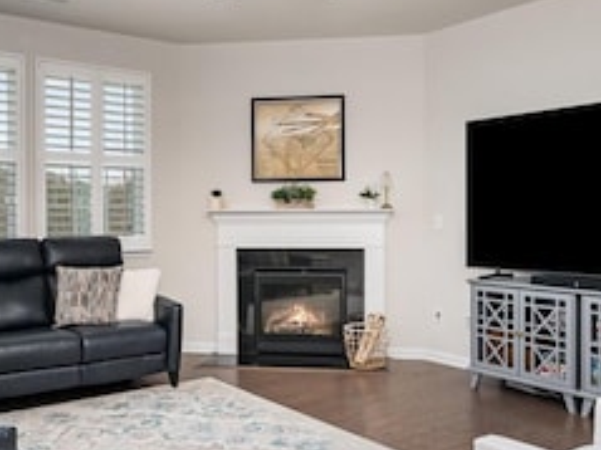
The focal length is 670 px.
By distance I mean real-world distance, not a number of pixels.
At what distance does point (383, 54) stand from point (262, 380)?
2968 mm

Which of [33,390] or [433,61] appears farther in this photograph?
[433,61]

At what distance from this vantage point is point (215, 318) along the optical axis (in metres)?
6.01

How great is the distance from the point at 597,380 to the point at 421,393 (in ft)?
3.76

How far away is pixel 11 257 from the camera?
192 inches

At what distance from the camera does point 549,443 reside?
3713 mm

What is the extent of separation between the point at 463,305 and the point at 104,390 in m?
2.86

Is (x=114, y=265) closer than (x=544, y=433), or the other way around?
(x=544, y=433)

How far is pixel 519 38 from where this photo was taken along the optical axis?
509 cm

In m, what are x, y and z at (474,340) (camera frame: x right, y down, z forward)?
(1.24, 0.83, 4.90)

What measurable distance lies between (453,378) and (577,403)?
1.04 meters

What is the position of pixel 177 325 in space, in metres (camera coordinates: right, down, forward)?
(-0.90, 0.73, 4.87)

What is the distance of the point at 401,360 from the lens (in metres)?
5.77

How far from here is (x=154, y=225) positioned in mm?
5944

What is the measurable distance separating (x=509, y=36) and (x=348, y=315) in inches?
102

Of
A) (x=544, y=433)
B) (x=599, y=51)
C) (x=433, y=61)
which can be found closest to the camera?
(x=544, y=433)

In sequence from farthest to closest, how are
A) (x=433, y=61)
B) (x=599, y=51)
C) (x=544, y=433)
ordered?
(x=433, y=61), (x=599, y=51), (x=544, y=433)

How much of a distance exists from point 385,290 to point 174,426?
8.05ft

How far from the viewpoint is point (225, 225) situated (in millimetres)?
5944

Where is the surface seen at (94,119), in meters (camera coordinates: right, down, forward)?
(-1.74, -0.89, 5.61)

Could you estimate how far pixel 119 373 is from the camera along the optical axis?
15.1ft

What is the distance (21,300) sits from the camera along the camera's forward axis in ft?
15.9

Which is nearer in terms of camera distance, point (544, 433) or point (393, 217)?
point (544, 433)
